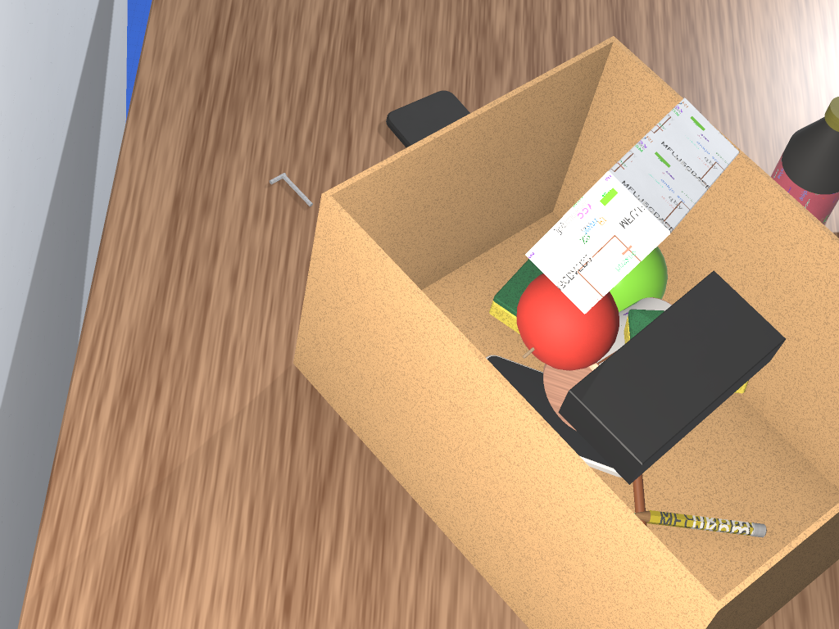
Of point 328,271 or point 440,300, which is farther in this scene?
point 440,300

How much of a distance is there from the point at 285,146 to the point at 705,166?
0.443 metres

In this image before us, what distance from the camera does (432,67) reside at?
1542 mm

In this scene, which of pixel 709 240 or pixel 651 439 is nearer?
pixel 651 439

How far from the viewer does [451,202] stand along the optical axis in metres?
1.293

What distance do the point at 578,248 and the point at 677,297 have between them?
296 mm

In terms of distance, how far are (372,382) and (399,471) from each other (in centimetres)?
8.4

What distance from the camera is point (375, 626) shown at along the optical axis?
1196mm

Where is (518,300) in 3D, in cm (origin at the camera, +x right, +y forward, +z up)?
(8.4, 135.9, 1.2)

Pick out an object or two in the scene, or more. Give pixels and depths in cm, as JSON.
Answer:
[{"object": "box", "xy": [670, 376], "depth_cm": 112.1}, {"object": "pencil", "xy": [703, 523], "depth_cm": 127.1}]

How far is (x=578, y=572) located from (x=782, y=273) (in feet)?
1.014

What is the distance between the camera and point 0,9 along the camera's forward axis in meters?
1.072

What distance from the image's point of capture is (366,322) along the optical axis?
3.883 ft

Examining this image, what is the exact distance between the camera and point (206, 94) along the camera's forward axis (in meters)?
1.476

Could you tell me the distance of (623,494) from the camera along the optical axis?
1294 mm

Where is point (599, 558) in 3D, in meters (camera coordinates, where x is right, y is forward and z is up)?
(0.122, 1.083, -0.165)

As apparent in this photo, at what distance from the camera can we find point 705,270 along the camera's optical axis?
1328 mm

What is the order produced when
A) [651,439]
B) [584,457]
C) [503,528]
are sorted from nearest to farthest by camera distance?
[651,439] → [503,528] → [584,457]
